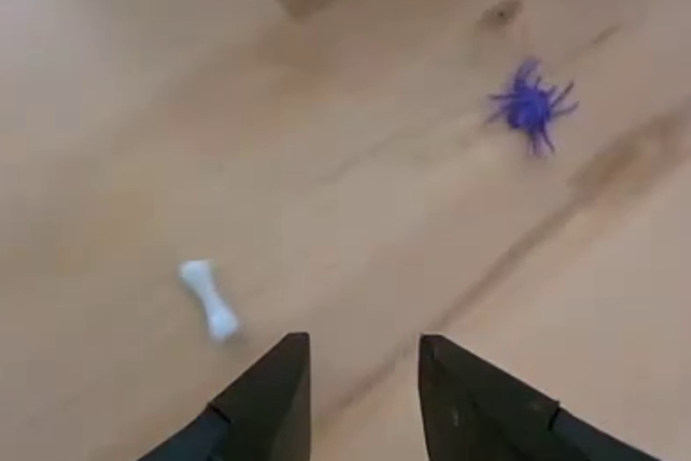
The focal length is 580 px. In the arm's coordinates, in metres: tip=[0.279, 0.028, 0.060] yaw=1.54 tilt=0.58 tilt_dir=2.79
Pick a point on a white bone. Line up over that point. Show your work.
White bone: at (208, 296)
Going straight down, the gripper lands at: (304, 364)
Gap right in the picture ≈ -0.030 m
Gap up in the picture ≈ 0.020 m
Picture right, in the arm's axes = (cos(yaw), sin(yaw)) = (cos(1.54), sin(1.54)) = (0.031, 1.000)
Picture up, in the arm's axes = (-sin(yaw), cos(yaw)) = (-1.000, 0.031)
Move = gap right × picture right + gap up × picture up = -0.030 × (0.031, 1.000) + 0.020 × (-1.000, 0.031) = (-0.021, -0.029) m
Target = tip + move = (0.279, 0.028) + (-0.021, -0.029) = (0.258, -0.001) m
Distance to move = √((-0.021)² + (-0.029)²) = 0.036 m
Lined up already (within 0.02 m)? 0.036 ≥ 0.02, so no
